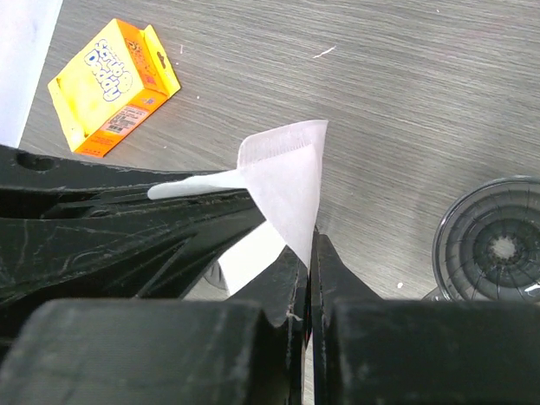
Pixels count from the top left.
width across the orange box at column 114, row 83:
4in
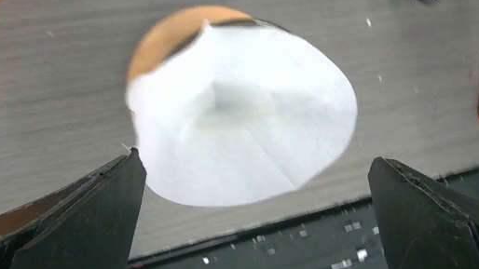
width across the white paper coffee filter:
4in
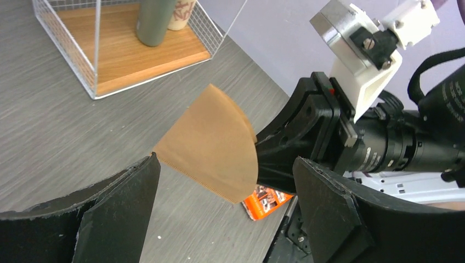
width across the brown paper coffee filter:
4in
